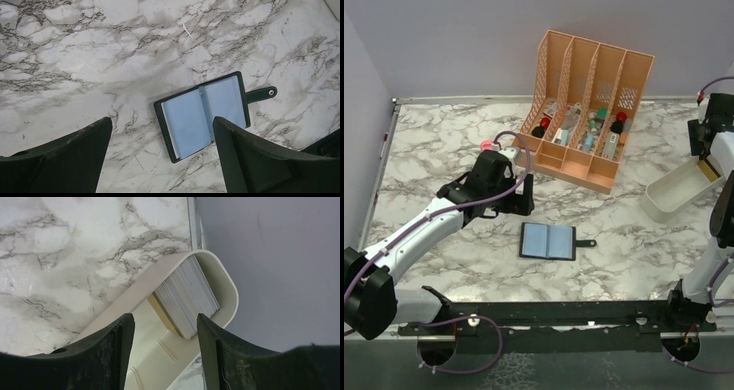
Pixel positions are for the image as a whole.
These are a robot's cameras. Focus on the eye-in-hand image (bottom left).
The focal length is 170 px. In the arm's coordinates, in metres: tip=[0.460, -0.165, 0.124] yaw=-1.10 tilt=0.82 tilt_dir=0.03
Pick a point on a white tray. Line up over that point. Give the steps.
White tray: pixel (228, 283)
Going straight down, the gripper lands at: (136, 298)
Gap right in the picture ≈ 0.091 m
Gap up in the picture ≈ 0.022 m
Picture right, in the arm's axes = (cos(yaw), sin(yaw)) = (cos(-1.10), sin(-1.10)) = (0.454, -0.891)
Picture up, in the arm's axes = (-sin(yaw), cos(yaw)) = (0.891, 0.454)
Move = gap right × picture right + gap up × picture up = 0.091 × (0.454, -0.891) + 0.022 × (0.891, 0.454) = (0.061, -0.071) m
New position = tip + move = (0.460, -0.165) + (0.061, -0.071) = (0.521, -0.236) m
Length of the move = √(0.061² + (-0.071)²) = 0.094 m
Lined up to begin with (within 0.02 m)? 0.094 ≥ 0.02, so no
